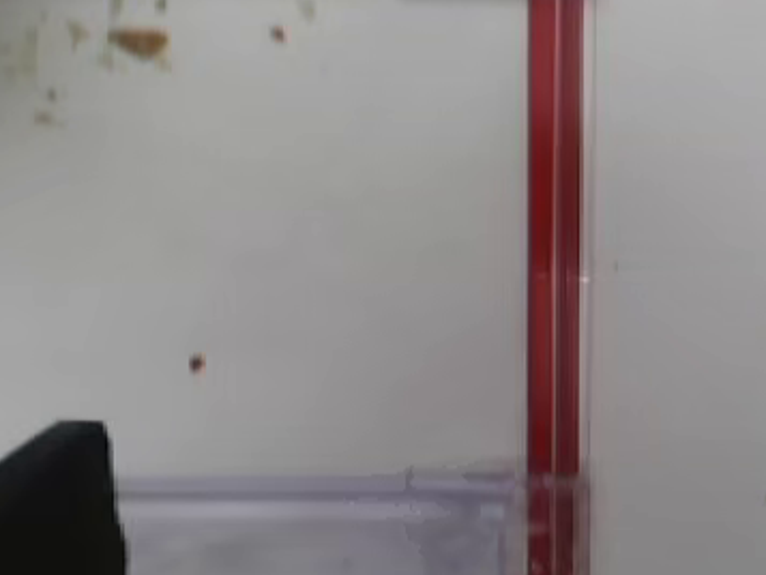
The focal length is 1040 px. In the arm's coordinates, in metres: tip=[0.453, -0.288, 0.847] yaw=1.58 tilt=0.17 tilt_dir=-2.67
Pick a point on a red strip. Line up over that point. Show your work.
Red strip: at (556, 161)
Spot straight below the gripper: (516, 289)
Gap right in the picture ≈ 0.007 m
Gap up in the picture ≈ 0.025 m
Picture right, in the arm's axes = (cos(yaw), sin(yaw)) = (cos(1.58), sin(1.58)) = (-0.009, 1.000)
Picture up, in the arm's axes = (-sin(yaw), cos(yaw)) = (-1.000, -0.009)
Move = gap right × picture right + gap up × picture up = 0.007 × (-0.009, 1.000) + 0.025 × (-1.000, -0.009) = (-0.025, 0.007) m
Goal = tip + move = (0.453, -0.288) + (-0.025, 0.007) = (0.428, -0.281) m
Distance to move = √((-0.025)² + 0.007²) = 0.026 m
Lined up before moving (within 0.02 m)? 0.026 ≥ 0.02, so no
